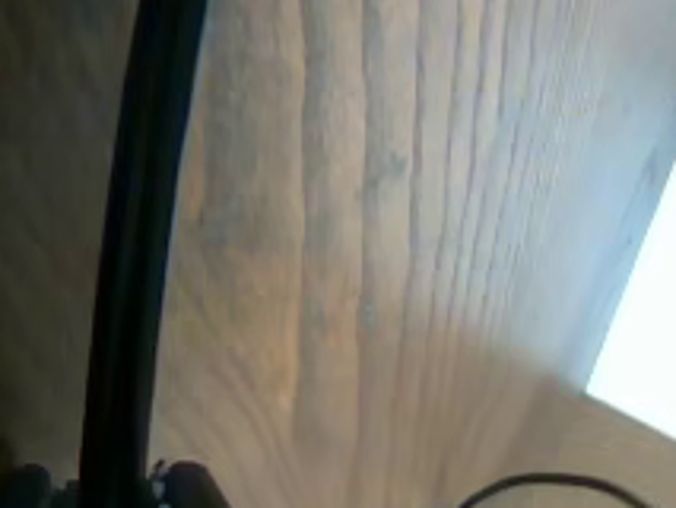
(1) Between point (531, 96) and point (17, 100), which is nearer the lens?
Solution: The closer one is point (17, 100).
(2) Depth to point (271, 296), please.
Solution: It's roughly 0.133 meters from the lens.
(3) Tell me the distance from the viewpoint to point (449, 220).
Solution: 0.206 meters.
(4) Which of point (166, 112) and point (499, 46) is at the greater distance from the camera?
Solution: Probably point (499, 46).
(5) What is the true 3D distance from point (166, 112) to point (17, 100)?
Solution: Looks like 0.013 meters.
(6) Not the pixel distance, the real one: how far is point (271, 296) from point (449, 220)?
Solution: Looks like 0.079 meters.
